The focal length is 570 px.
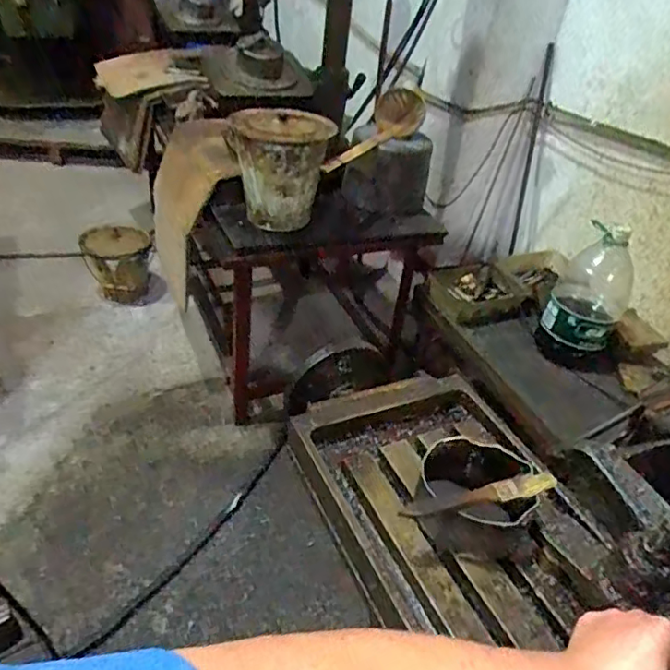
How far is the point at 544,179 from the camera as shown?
6.729 ft

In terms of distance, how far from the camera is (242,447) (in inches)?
68.78

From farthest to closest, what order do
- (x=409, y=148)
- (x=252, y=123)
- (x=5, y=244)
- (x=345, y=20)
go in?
1. (x=5, y=244)
2. (x=345, y=20)
3. (x=409, y=148)
4. (x=252, y=123)

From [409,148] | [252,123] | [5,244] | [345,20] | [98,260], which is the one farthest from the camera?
[5,244]

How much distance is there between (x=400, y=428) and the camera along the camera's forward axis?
70.1cm

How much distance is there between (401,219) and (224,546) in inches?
40.74

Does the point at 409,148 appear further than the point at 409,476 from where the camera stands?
Yes

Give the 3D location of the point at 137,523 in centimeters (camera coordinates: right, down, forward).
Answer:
(-50.7, 48.6, 147.6)

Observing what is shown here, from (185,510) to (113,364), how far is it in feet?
2.13

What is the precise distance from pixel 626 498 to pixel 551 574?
0.13 metres

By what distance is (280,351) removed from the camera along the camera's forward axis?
2351mm

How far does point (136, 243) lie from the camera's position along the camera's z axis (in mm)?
2058

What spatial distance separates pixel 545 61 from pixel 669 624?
6.334 ft

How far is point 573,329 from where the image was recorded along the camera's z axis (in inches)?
57.62

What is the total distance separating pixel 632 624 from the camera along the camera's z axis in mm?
411

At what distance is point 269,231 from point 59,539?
0.92 meters

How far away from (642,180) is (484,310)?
0.62 metres

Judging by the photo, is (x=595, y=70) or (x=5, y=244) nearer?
(x=595, y=70)

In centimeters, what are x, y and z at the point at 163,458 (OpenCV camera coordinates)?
(-49.7, 35.8, 166.4)

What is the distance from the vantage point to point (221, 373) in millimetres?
1959

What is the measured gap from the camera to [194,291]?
7.065 feet

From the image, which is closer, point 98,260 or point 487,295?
point 487,295

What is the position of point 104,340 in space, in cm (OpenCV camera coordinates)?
(-81.2, 1.8, 202.1)
